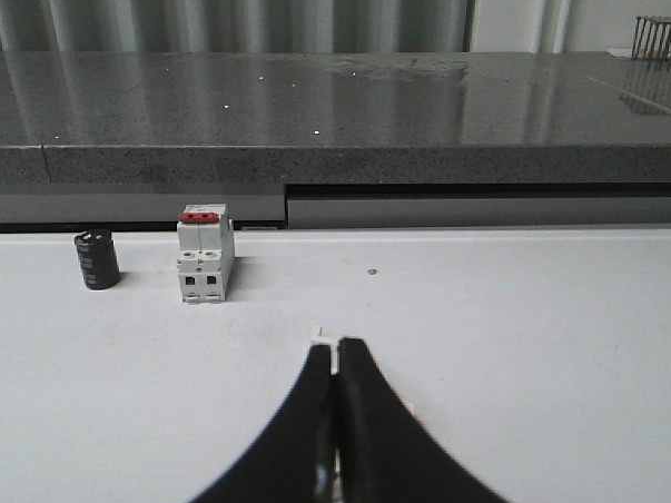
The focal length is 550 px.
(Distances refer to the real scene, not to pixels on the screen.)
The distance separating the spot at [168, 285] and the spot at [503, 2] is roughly 94cm.
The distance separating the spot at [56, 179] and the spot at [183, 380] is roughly 27cm.
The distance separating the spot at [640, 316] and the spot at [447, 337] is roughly 17cm.
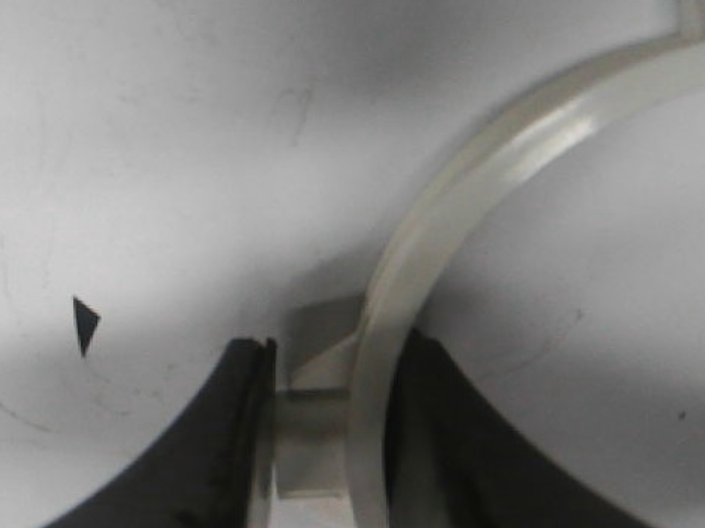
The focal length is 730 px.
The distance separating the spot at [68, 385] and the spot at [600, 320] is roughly 10cm.
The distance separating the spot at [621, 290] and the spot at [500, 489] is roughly 6cm.
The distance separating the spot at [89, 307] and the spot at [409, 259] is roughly 6cm.
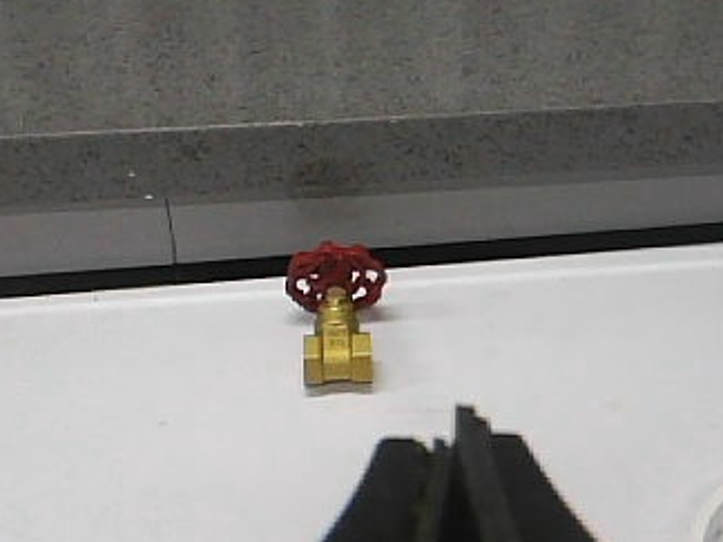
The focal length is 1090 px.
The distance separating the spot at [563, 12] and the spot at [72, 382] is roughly 37cm.
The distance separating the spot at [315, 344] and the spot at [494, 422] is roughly 9cm.
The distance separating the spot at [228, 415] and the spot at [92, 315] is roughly 12cm.
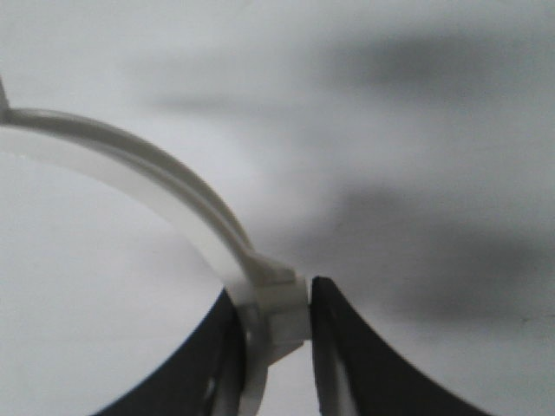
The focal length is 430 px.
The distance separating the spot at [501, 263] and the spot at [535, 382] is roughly 6cm.
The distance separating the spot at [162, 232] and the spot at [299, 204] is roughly 6cm.
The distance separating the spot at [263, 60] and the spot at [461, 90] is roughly 8cm.
